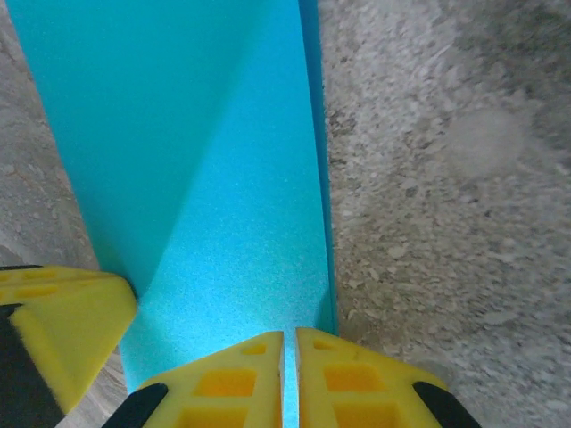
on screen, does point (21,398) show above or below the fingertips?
In the picture, point (21,398) is below the fingertips.
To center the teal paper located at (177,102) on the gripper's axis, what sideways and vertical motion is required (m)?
Go 0.029 m to the left and 0.060 m up.
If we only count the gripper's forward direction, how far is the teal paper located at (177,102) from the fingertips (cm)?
Around 2.4 cm forward.
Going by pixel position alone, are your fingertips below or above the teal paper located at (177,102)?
The fingertips appear below the teal paper located at (177,102) in the photo.
